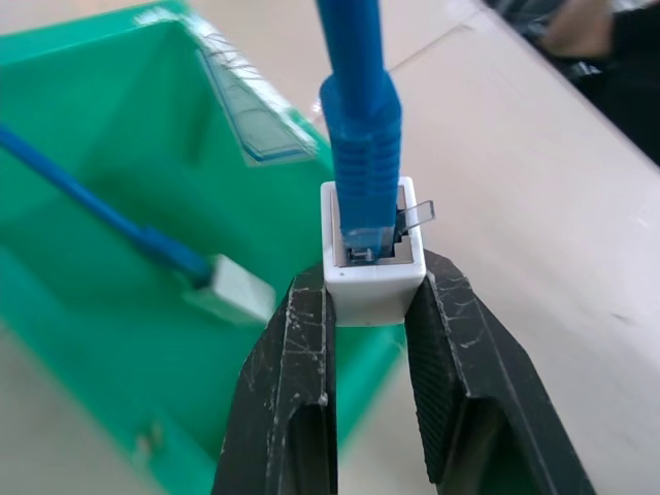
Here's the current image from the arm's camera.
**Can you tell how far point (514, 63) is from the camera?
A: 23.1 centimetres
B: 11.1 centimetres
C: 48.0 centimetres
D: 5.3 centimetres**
C

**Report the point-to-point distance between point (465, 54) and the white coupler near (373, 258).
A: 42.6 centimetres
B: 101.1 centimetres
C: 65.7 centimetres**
A

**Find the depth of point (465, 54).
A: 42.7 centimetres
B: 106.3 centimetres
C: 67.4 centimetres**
A

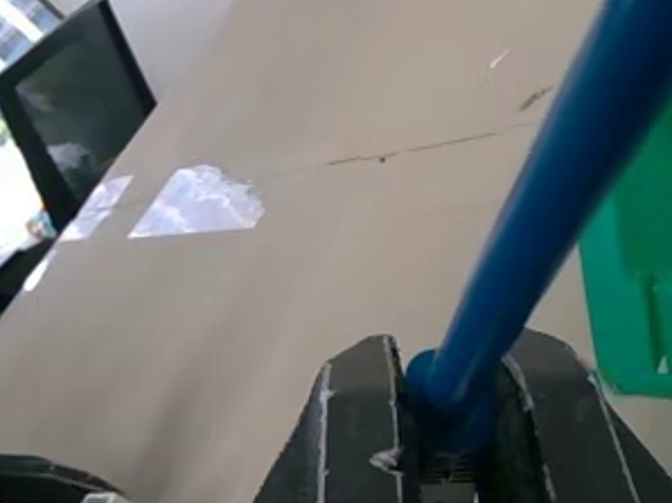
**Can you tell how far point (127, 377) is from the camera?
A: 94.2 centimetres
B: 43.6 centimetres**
B

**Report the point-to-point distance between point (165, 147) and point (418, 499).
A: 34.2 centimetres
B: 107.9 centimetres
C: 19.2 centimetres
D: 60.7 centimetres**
D

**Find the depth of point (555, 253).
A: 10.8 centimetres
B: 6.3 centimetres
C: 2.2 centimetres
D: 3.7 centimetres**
B

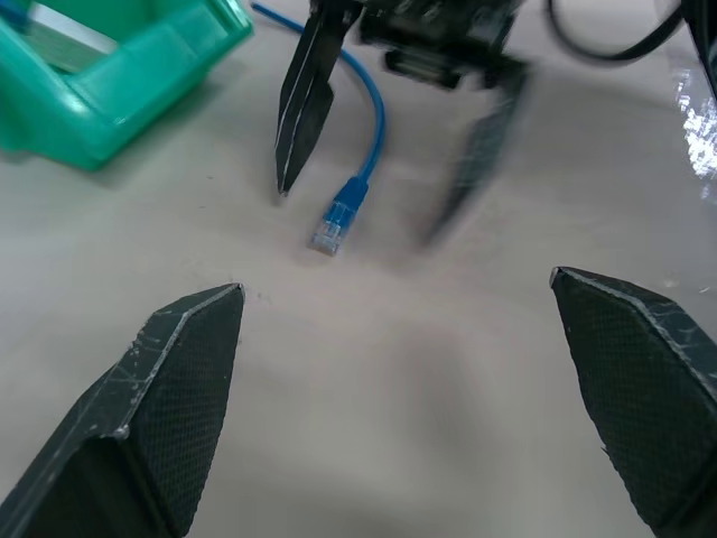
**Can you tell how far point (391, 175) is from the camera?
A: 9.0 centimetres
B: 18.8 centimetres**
B

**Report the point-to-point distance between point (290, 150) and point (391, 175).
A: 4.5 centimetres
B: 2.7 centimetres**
A

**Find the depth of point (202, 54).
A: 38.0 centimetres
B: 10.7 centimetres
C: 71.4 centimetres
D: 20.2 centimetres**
D

